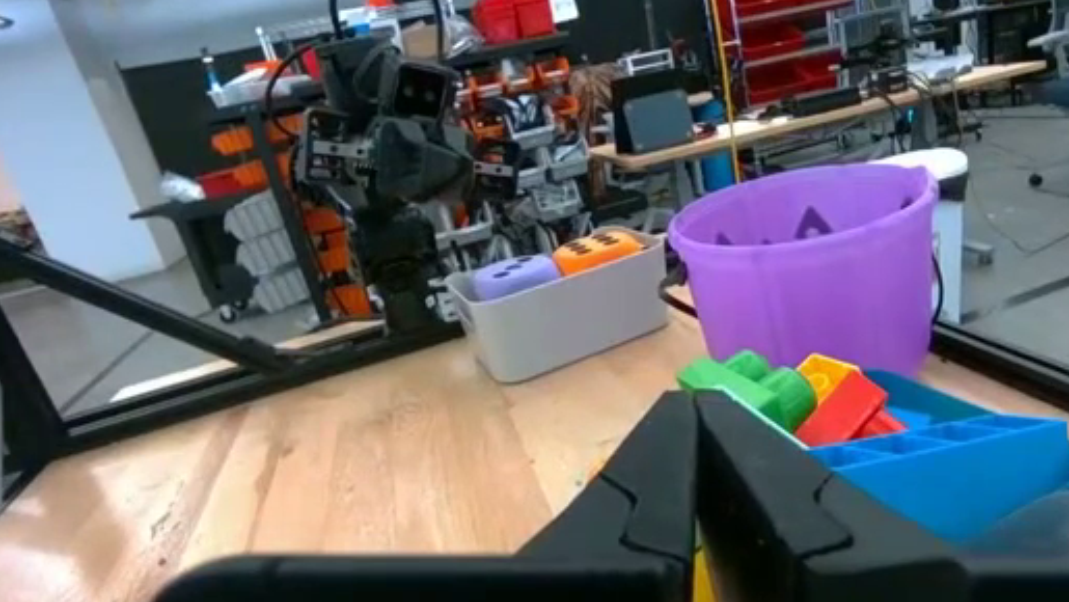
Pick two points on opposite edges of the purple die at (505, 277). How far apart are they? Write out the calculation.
Real size ≈ 7.7 cm
Edges: (474, 287), (553, 263)
Apparent size = √((553 - 474)² + (287 - 263)²) = 83 px
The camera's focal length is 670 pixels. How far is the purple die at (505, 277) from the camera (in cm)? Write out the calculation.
Depth = focal length · real size / apparent size = 670 · 7.7 / 83 = 62.2 cm
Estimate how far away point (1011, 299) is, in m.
2.564
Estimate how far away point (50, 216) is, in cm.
461.1
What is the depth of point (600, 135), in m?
2.704
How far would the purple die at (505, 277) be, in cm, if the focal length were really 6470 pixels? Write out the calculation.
Depth = focal length · real size / apparent size = 6470 · 7.7 / 83 = 600.2 cm
